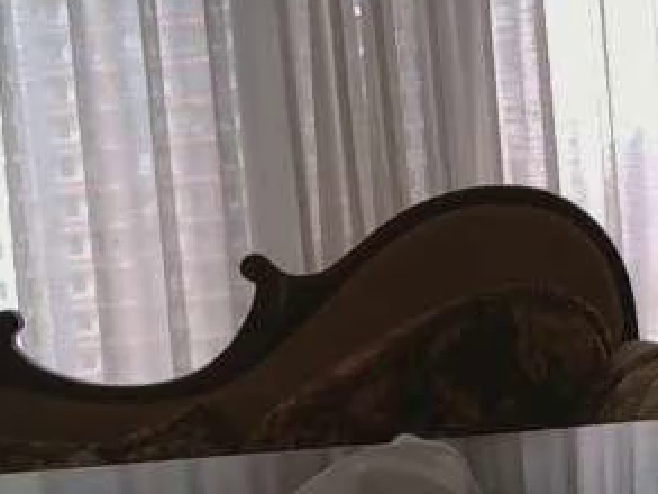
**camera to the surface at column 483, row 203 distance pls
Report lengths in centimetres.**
It's about 186.5 cm away.

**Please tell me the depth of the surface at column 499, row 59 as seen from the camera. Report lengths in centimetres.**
It's about 248.5 cm away.

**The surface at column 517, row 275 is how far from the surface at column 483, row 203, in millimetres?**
Best guess: 181 mm.

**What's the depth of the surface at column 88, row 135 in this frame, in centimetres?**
Looks like 252.1 cm.

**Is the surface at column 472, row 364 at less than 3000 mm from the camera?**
Yes.

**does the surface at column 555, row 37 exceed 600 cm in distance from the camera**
No.

